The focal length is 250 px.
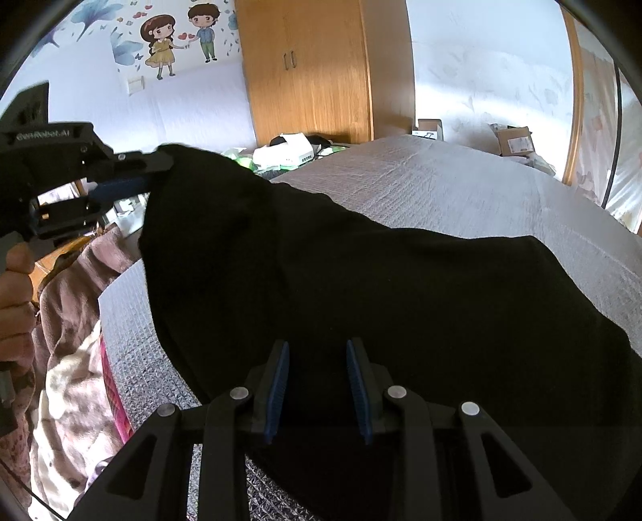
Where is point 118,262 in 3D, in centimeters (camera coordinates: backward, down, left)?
(-57.8, -5.7, 62.5)

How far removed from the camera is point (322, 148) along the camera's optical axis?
73.9 centimetres

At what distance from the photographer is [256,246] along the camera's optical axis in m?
0.169

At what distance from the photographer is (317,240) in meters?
0.178

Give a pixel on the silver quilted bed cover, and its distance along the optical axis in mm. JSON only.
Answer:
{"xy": [462, 180], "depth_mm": 283}

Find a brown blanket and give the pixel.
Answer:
(72, 281)

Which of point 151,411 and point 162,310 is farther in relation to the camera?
point 162,310

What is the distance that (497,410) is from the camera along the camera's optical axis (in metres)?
0.083

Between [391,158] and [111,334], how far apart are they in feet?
1.482

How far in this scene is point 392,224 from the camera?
211 millimetres

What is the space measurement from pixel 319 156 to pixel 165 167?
65.9cm

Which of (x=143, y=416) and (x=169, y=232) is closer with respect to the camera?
(x=143, y=416)

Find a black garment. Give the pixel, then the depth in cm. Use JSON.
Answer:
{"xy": [361, 281], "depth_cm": 14.8}

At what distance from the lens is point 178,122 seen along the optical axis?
3.082ft

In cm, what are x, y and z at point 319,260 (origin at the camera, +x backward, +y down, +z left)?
(-16.4, -1.3, -0.1)

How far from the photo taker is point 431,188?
0.877ft

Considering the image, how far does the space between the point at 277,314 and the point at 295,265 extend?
0.124 feet

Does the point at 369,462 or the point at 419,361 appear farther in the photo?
the point at 419,361

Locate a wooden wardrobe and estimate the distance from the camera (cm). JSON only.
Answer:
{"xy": [313, 72], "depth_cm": 81.8}

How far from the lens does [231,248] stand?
163 mm

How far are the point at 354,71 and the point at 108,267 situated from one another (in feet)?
3.885
